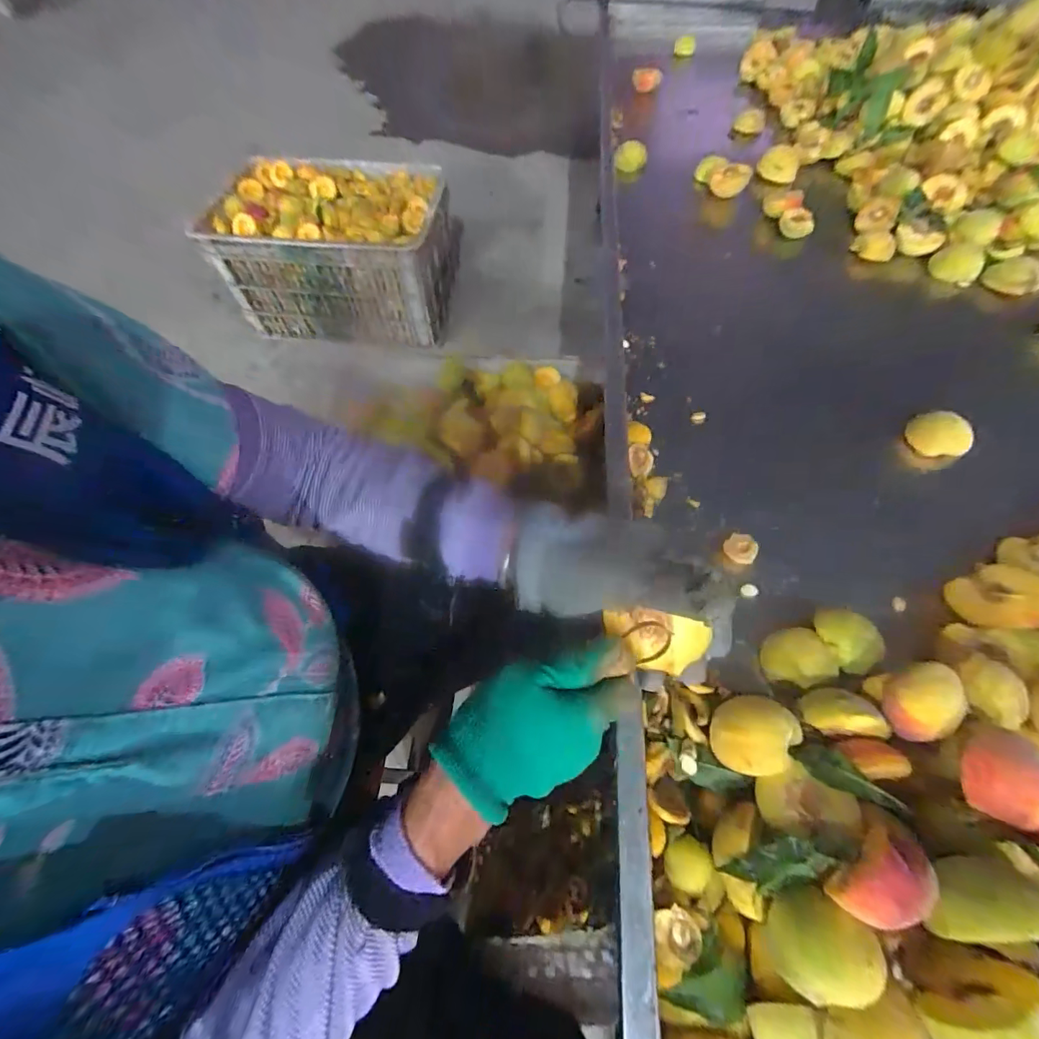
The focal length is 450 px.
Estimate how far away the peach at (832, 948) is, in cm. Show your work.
Edges: (768, 910), (881, 996)
True span ≈ 8.5 cm
Span in the image = sqrt((881 - 768)^2 + (996 - 910)^2) = 142 px
Distance = focal length * true span / span in the image = 450 * 8.5 / 142 = 26.9 cm
